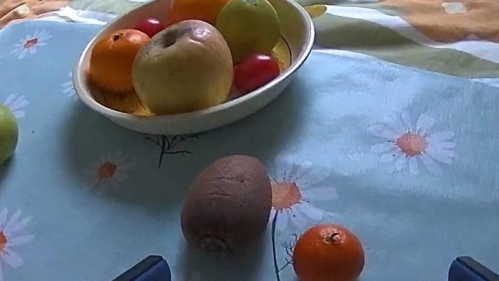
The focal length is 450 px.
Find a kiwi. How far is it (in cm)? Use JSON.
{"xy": [225, 214], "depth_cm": 23.2}
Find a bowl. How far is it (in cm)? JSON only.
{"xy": [299, 31], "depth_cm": 36.3}
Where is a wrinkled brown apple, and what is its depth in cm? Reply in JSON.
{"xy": [184, 69], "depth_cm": 28.0}
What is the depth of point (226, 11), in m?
0.348
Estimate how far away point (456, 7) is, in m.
0.790
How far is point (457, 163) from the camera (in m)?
0.293
